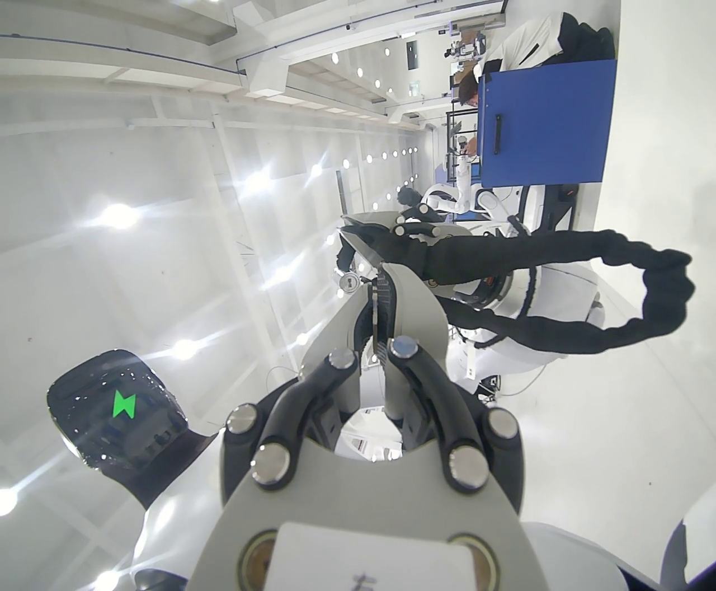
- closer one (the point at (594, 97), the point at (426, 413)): The point at (426, 413)
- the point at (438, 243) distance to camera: 0.21 metres
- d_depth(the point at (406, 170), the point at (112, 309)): 4.54 metres
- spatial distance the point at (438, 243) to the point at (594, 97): 1.10 metres
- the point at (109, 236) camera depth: 3.66 metres
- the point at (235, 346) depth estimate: 5.24 metres
